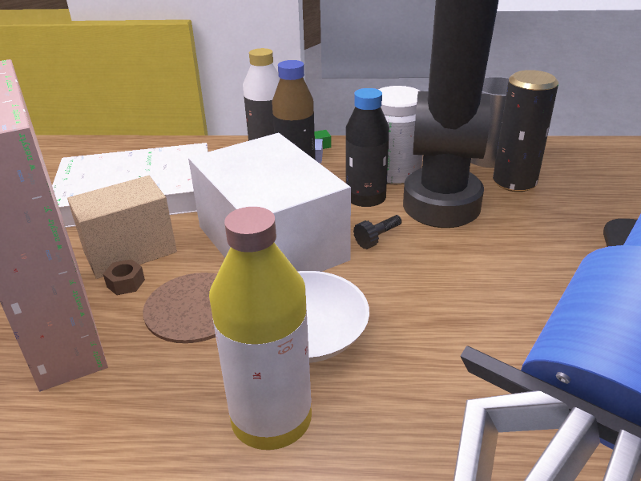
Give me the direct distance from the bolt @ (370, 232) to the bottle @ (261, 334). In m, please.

The distance separating the bolt @ (370, 232) and the bottle @ (261, 334) is roughly 0.271 m.

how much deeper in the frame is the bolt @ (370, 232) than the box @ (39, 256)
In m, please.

Seen from the camera, the bolt @ (370, 232) lies further off than the box @ (39, 256) by about 0.192 m.

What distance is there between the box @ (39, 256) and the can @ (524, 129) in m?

The Euclidean distance from the box @ (39, 256) to the can @ (524, 129) measures 0.513 m.

